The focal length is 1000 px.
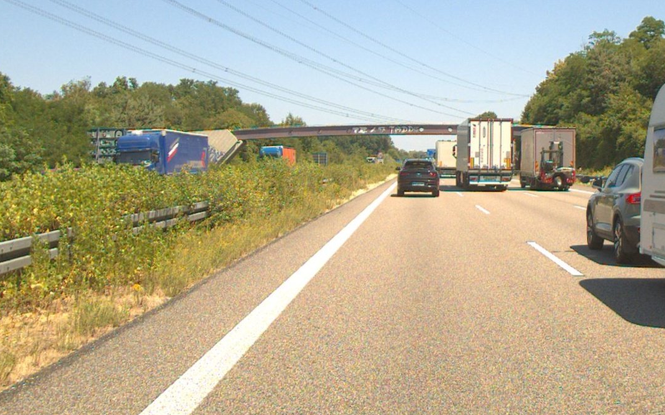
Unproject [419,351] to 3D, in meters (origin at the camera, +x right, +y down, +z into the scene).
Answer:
(0.72, 1.12, 8.24)

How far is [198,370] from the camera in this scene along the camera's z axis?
7.59m

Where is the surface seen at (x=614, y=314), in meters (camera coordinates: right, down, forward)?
(2.90, 1.06, 10.13)

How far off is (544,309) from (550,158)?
1955 inches

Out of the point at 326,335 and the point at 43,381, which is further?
the point at 326,335

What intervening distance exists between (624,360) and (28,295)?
6796 mm

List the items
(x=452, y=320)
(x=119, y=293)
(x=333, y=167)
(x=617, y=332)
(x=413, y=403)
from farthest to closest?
(x=333, y=167)
(x=119, y=293)
(x=452, y=320)
(x=617, y=332)
(x=413, y=403)

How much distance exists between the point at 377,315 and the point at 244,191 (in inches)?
439

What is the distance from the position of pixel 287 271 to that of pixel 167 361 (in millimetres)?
6518

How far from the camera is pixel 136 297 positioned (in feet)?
38.0

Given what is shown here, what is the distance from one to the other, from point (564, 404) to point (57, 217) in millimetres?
7120

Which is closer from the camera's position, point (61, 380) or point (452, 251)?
point (61, 380)

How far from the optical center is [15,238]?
11129 mm

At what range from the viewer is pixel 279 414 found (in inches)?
245

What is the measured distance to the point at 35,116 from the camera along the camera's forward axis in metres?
80.6

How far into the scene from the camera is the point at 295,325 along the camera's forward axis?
957 centimetres

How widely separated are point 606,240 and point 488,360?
381 inches

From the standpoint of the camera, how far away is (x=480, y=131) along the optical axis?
181ft

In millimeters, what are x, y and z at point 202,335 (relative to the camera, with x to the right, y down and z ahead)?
(-1138, 1077, 9120)

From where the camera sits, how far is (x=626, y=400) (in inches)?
255

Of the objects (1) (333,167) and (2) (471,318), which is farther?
(1) (333,167)

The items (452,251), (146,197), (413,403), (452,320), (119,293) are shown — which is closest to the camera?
(413,403)

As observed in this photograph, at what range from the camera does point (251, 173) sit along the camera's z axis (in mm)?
23595
